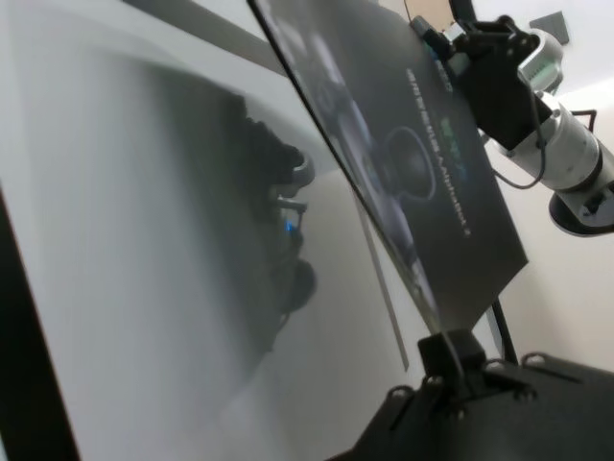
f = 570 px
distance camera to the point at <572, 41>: 1.47 m
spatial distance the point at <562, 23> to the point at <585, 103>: 0.21 m
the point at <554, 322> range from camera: 1.47 m
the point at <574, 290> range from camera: 1.46 m
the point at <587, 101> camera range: 1.46 m
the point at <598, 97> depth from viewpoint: 1.46 m
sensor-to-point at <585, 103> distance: 1.46 m
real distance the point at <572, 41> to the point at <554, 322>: 0.71 m
